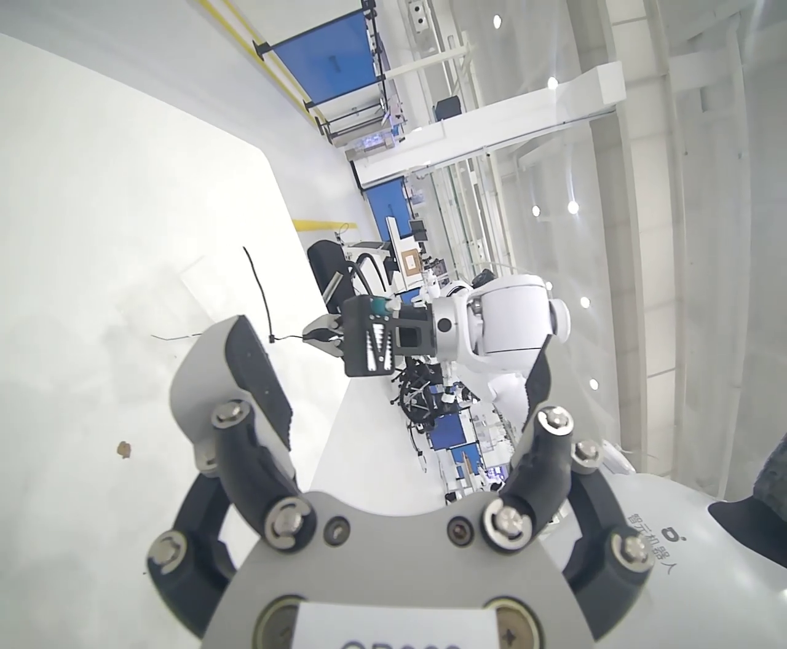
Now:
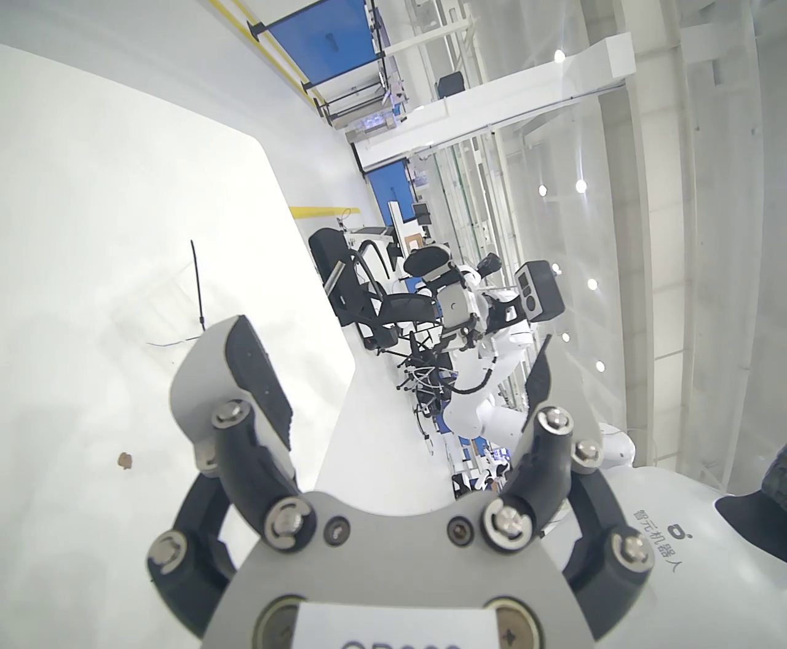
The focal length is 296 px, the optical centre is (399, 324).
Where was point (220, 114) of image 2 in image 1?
[224, 128]
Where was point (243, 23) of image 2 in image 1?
[248, 42]
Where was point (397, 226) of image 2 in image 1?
[394, 241]
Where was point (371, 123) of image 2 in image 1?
[370, 142]
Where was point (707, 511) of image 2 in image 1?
[700, 515]
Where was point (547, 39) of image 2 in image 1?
[540, 67]
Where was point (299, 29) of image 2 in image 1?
[303, 50]
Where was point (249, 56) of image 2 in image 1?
[253, 74]
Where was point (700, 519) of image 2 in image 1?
[694, 522]
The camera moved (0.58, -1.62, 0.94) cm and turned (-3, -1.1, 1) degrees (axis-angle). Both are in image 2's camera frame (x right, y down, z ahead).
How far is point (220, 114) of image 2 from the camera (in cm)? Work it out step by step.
In image 1: (224, 128)
Lens distortion: too large to triangulate
Depth by eye ≈ 175.8 cm
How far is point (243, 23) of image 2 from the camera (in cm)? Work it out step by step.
In image 1: (248, 42)
Lens distortion: too large to triangulate
Depth by eye ≈ 226.6 cm
